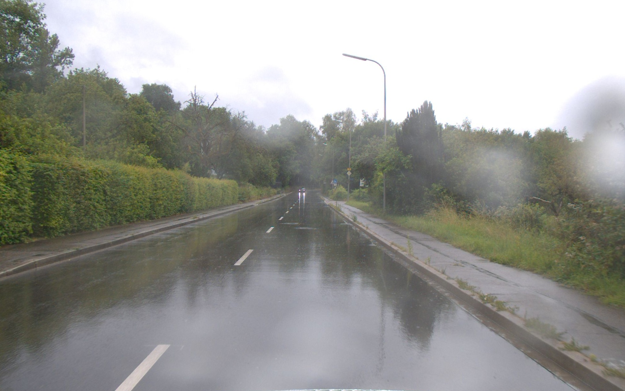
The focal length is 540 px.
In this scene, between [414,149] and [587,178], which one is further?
[414,149]

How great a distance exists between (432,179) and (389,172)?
7.08 feet

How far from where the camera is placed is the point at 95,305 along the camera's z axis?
58.1 feet

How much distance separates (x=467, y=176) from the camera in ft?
84.8

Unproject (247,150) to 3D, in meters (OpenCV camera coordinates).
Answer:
(-8.97, -5.89, 74.41)

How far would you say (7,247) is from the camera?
12.2 metres

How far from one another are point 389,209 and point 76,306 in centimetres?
1810

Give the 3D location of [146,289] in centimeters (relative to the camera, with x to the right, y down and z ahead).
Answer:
(-250, 136, 810)

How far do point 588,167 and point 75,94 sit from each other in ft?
218

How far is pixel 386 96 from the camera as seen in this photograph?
99.1 ft

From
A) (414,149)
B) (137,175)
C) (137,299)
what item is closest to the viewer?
(137,299)

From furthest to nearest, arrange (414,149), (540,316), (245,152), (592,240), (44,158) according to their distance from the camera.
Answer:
(245,152), (414,149), (44,158), (592,240), (540,316)

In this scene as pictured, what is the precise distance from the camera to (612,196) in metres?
9.70

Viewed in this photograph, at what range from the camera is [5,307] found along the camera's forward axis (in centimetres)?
1212

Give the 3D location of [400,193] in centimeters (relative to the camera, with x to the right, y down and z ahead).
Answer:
(472, -11, 2871)

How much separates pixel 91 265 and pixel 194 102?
45456mm

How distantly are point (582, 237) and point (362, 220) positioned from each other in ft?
54.3

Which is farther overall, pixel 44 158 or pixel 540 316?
pixel 44 158

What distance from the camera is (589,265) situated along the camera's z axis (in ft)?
28.7

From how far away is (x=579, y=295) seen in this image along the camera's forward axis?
24.5 feet

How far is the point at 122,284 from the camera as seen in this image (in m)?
20.0

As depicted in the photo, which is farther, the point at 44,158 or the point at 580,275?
the point at 44,158

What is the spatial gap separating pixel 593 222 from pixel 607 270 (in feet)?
6.01
